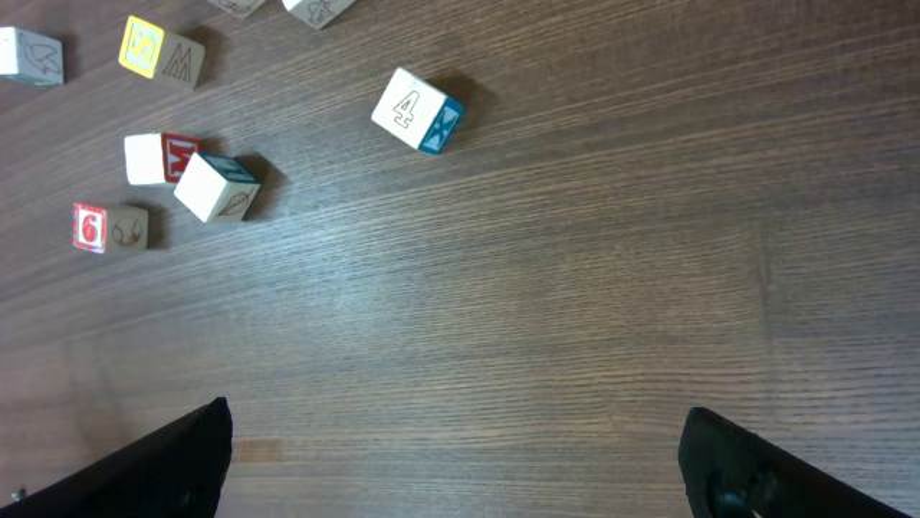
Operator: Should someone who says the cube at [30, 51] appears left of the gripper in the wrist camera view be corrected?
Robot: No
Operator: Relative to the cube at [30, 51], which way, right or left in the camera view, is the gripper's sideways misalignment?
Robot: Right
